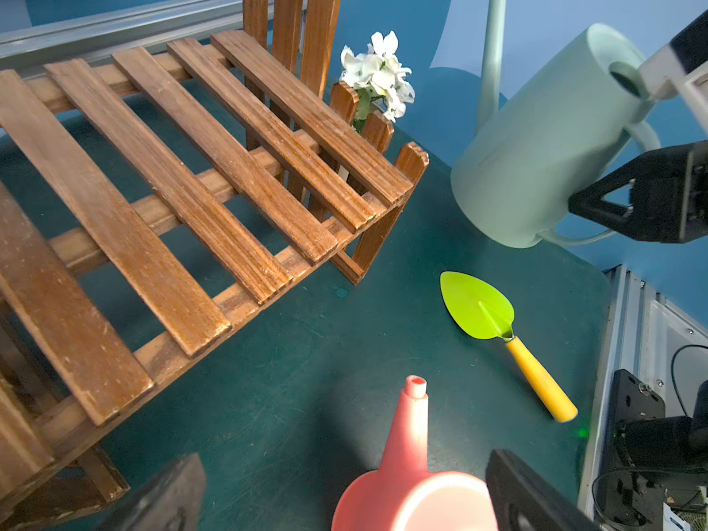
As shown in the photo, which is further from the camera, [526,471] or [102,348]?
[102,348]

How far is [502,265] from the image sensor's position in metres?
0.453

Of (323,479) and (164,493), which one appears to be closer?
(164,493)

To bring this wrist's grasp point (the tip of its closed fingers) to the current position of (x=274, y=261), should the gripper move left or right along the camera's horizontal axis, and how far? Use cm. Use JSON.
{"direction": "left", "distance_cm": 4.3}

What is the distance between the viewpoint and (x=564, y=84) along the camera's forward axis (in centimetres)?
26.6

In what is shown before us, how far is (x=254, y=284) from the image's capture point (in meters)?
0.158

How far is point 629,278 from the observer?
1.705 feet

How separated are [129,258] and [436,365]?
304 millimetres

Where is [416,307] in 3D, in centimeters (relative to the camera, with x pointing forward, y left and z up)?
(36.8, -7.7, -5.0)

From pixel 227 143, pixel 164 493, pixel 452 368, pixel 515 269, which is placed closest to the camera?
pixel 164 493

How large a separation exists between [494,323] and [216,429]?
32.2cm

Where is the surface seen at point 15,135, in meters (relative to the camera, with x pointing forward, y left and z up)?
(0.159, 0.183, 0.066)

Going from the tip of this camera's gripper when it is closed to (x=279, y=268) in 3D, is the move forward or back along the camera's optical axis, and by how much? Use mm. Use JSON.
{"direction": "forward", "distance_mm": 75}

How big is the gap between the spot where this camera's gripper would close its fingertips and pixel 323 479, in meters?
0.201

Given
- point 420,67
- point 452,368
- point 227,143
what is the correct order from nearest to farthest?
1. point 227,143
2. point 452,368
3. point 420,67

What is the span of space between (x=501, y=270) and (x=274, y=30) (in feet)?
1.287

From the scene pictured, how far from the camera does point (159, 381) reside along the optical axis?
129 millimetres

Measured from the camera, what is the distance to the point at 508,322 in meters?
0.362

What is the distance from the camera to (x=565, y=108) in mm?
266

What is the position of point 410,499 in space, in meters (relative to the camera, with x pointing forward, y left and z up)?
(0.160, -0.032, -0.122)

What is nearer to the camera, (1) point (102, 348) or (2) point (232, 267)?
(1) point (102, 348)

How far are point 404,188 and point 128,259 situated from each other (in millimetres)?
182

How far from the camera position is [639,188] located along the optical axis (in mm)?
246

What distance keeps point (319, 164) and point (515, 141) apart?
199 millimetres

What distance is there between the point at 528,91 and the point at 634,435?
36.7 cm

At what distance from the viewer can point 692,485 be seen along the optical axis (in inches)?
11.70

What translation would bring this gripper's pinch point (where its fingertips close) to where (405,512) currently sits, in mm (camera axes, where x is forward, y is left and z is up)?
(63, -31, -70)
